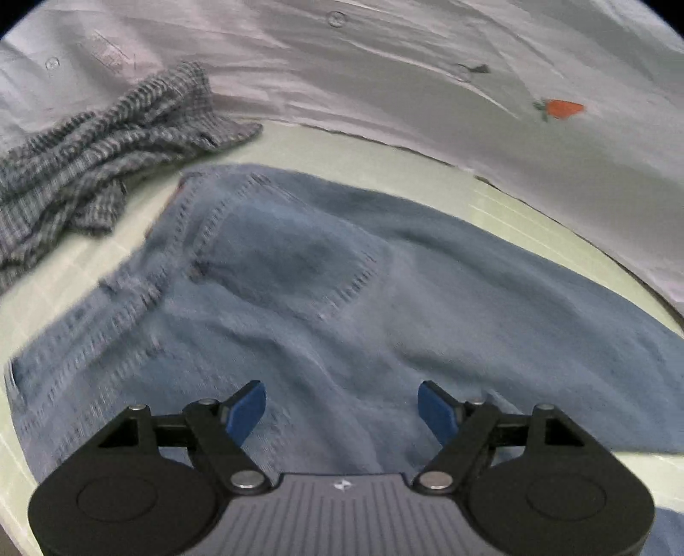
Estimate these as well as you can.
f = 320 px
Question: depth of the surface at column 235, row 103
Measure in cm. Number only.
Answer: 43.5

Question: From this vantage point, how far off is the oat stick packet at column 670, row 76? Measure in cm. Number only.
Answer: no oat stick packet visible

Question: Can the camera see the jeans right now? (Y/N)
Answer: Y

